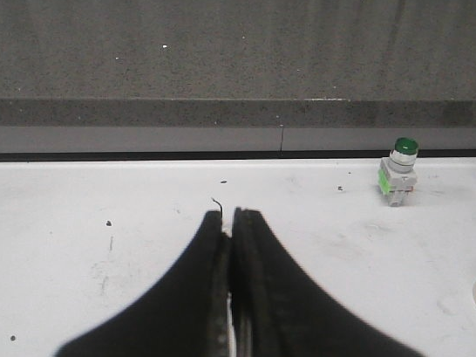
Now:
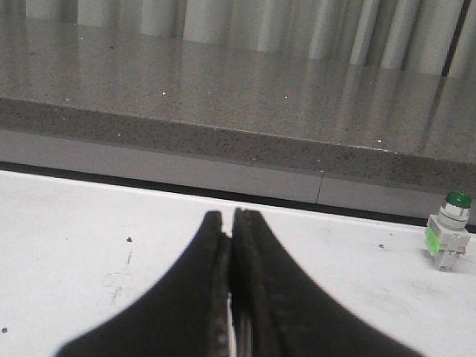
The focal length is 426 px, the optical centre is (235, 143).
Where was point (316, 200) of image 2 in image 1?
[280, 147]
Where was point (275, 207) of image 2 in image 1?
[242, 160]
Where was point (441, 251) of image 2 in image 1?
[391, 192]
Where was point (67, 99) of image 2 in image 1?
[19, 88]
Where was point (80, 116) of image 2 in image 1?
[36, 106]
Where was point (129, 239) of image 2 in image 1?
[108, 223]
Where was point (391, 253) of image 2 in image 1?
[348, 194]
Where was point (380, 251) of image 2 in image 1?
[338, 194]
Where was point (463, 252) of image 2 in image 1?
[411, 190]
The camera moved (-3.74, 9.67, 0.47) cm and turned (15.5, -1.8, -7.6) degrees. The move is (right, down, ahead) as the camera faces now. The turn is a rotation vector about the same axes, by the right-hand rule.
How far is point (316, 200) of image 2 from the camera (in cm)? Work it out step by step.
Match in image 1: (280, 147)
Lens distortion: small
With the camera's turn undone = (280, 147) rotated by (-15.5, 1.8, 7.6) degrees = (287, 273)
Shift in y = 273 - 200 = 73 px
Pixels from centre = 273 - 143 = 130 px
Depth = (focal length · move down - pixels from centre · move ahead) / shift = (426 · 9.67 - 130 · 0.47) / 73 = (4119.42 - 61.1) / 73 = 4058.32 / 73 = 55.6 cm
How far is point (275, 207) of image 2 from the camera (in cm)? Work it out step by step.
Match in image 1: (242, 160)
Lens distortion: small
With the camera's turn undone = (242, 160) rotated by (-15.5, 1.8, 7.6) degrees = (246, 281)
Shift in y = 281 - 207 = 74 px
Pixels from centre = 281 - 143 = 138 px
Depth = (focal length · move down - pixels from centre · move ahead) / shift = (426 · 9.67 - 138 · 0.47) / 74 = (4119.42 - 64.86) / 74 = 4054.56 / 74 = 54.8 cm
